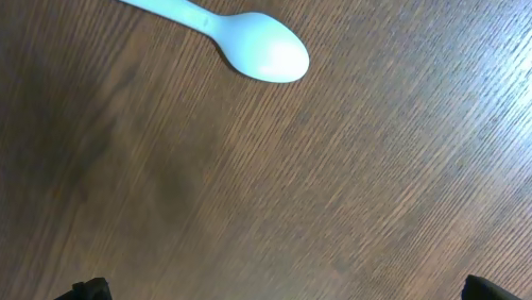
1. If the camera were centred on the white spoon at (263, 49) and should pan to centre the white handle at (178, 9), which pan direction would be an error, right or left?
Right
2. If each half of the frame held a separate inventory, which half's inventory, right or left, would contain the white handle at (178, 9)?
Left
